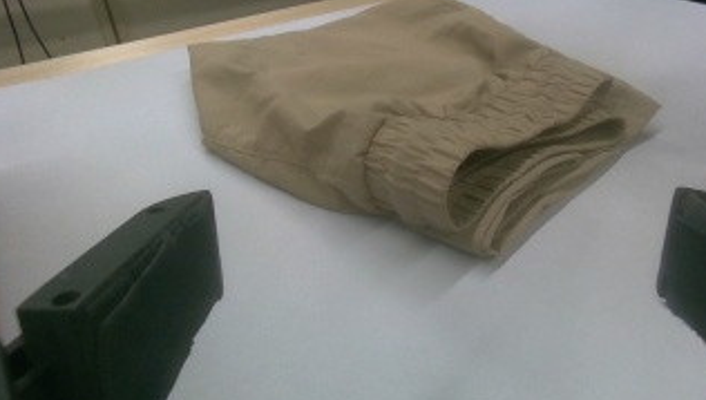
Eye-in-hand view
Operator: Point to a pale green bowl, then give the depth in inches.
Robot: not in frame
Operator: How far off is the surface at 470,137 from the surface at 675,112?
Robot: 7.8 inches
Operator: Locate the shorts and estimate the distance from the camera (inches).
Robot: 409,121, 8.9 inches
Operator: Give me the difference in range between the surface at 83,153 and the surface at 304,258, the first being farther.
Robot: 2.9 inches
